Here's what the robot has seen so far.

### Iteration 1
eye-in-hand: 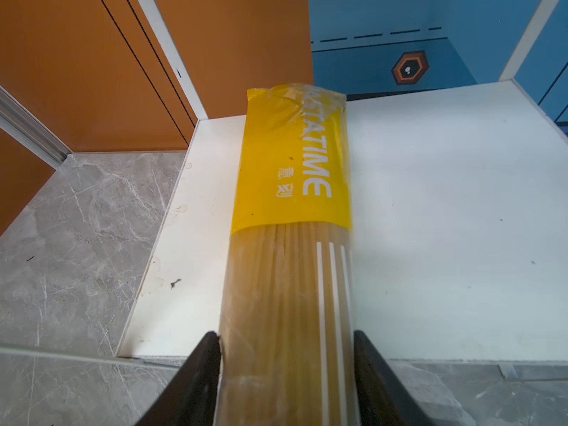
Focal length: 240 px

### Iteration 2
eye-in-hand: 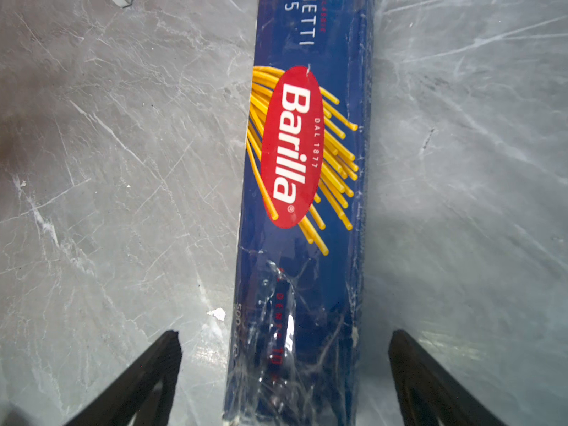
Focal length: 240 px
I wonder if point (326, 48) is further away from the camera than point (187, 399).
No.
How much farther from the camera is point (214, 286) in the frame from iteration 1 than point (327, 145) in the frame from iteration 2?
2.8 cm.
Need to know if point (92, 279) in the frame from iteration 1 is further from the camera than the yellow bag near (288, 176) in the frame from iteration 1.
Yes.
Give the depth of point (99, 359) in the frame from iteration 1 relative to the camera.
Approximately 30.1 cm.
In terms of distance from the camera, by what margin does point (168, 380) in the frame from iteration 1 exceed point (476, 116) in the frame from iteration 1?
Approximately 9.3 cm.
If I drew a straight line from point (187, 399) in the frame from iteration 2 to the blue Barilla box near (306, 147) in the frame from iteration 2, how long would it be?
Approximately 17.2 cm.
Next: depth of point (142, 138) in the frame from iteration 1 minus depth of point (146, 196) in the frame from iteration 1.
Approximately 7.6 cm.
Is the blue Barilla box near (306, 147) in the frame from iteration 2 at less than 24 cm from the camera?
Yes.
